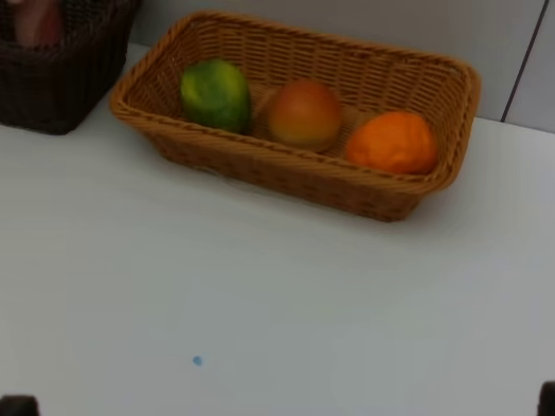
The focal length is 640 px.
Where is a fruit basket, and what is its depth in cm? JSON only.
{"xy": [376, 78], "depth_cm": 59.0}
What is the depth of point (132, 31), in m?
0.683
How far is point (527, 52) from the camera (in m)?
0.569
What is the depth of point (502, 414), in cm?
42.3
